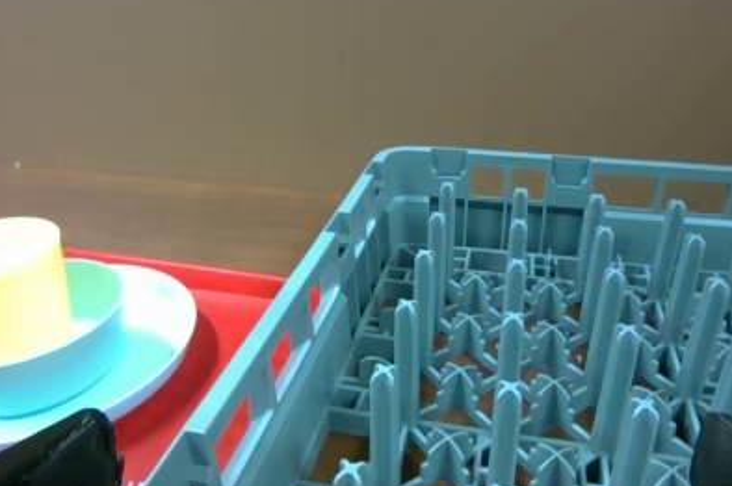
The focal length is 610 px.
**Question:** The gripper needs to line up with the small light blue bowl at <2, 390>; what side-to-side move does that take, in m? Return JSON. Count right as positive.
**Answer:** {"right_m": -0.214}

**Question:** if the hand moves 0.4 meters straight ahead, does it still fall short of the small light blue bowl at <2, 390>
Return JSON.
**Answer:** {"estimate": false}

